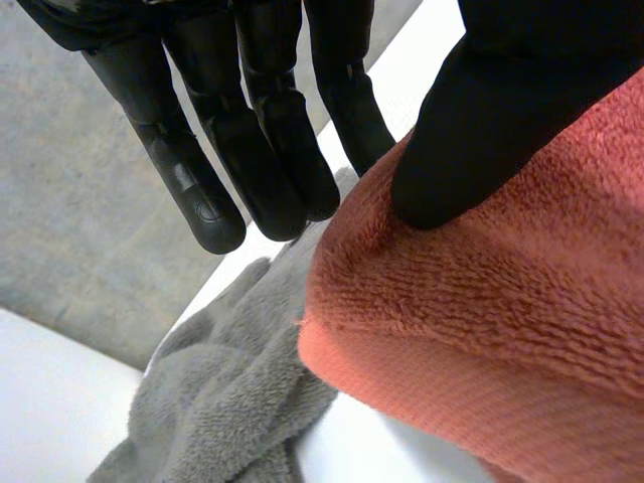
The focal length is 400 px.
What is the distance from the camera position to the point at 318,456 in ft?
0.674

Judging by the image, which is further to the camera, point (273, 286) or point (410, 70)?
point (410, 70)

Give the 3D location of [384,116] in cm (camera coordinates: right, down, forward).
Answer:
(6.6, -13.7, 42.0)

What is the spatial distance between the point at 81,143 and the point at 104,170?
4.1cm

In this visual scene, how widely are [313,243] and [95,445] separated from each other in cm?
33.6

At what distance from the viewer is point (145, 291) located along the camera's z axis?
57.4cm

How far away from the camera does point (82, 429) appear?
421mm

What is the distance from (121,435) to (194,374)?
0.281 metres

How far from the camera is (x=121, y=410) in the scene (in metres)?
0.484

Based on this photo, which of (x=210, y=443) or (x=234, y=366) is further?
(x=234, y=366)

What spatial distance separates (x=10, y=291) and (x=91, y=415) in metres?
0.210

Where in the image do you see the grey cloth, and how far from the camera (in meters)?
(232, 404), 0.192 meters

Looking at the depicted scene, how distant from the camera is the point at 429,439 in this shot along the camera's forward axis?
6.52 inches

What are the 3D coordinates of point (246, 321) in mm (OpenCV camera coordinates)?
(-54, 54, 278)

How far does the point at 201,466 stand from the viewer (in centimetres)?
18.4

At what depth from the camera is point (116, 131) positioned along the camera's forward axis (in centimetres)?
50.8

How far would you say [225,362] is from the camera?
24.4 centimetres

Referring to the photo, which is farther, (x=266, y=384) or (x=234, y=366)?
(x=234, y=366)
